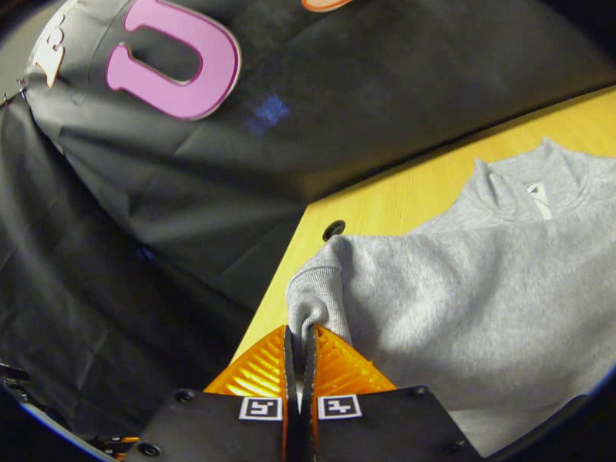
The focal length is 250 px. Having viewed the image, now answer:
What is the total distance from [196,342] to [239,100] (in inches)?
30.31

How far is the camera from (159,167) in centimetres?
50.2

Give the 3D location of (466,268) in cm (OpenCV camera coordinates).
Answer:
(13.4, 3.7, 17.6)

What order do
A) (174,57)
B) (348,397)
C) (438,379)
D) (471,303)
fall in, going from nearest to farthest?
(348,397) < (438,379) < (471,303) < (174,57)

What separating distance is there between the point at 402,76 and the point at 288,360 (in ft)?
1.323

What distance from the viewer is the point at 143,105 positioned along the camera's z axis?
37.6 cm

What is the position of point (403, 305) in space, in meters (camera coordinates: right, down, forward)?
(0.070, 0.061, 0.164)

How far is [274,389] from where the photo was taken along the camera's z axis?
77 mm

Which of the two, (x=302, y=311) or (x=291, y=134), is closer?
(x=302, y=311)

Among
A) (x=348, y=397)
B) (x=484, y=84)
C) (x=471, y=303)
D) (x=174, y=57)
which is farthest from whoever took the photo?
(x=174, y=57)

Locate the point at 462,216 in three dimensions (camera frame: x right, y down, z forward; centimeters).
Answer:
(19.4, -1.9, 26.7)

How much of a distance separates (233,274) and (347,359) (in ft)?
2.035

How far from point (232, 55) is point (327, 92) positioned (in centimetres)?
17.4

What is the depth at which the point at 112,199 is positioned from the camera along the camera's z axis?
57.9 cm

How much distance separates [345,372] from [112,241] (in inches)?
32.31

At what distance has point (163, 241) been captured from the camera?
64.2 cm

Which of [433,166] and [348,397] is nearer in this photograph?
[348,397]

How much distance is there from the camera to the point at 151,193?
1.823 feet

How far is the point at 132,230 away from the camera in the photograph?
633 millimetres

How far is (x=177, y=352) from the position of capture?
0.608 meters

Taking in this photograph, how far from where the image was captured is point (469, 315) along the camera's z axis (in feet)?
0.512

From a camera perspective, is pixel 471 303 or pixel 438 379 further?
pixel 471 303

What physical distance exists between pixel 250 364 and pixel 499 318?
0.193m
